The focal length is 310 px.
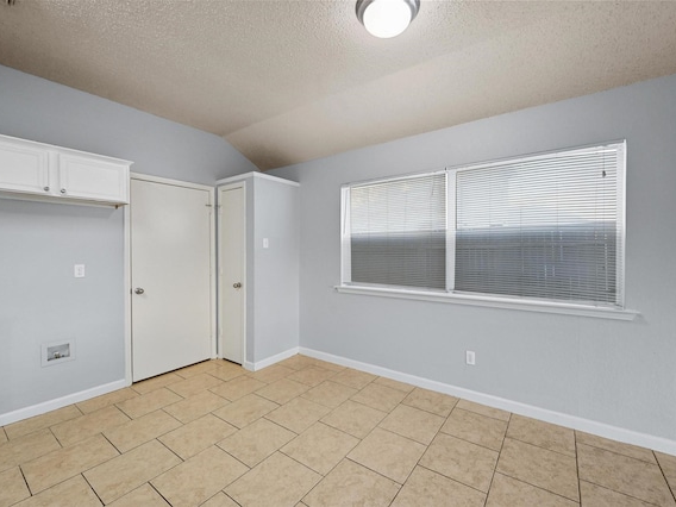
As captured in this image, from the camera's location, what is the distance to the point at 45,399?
2.66 m

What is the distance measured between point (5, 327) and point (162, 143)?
2.10 m

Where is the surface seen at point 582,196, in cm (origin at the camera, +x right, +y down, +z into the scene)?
(183, -42, 227)

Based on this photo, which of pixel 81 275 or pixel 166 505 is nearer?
pixel 166 505

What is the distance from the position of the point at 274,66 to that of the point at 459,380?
3.07m

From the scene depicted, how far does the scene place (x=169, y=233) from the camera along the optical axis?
346 centimetres

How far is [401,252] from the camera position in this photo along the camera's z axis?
128 inches

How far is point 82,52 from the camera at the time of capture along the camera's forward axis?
7.54 feet

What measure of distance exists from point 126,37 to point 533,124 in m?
3.04

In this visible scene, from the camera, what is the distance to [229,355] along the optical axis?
3.81 meters

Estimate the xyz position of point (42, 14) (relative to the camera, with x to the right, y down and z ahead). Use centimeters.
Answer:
(-179, -145, 194)

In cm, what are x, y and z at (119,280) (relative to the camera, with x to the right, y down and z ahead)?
(-211, 26, 307)

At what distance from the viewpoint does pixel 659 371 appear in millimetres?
2033

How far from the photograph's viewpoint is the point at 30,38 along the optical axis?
2.16 meters

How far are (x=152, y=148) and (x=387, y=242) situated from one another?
8.77 ft

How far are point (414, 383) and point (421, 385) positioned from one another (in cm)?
7

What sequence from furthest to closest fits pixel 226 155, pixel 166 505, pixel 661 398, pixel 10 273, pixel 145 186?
1. pixel 226 155
2. pixel 145 186
3. pixel 10 273
4. pixel 661 398
5. pixel 166 505

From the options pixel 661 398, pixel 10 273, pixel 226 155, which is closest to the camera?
pixel 661 398

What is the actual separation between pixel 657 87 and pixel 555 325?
69.5 inches

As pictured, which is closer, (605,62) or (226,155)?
(605,62)

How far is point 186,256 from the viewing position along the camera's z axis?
3603mm

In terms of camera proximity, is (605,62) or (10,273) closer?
(605,62)

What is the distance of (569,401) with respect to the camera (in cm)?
232
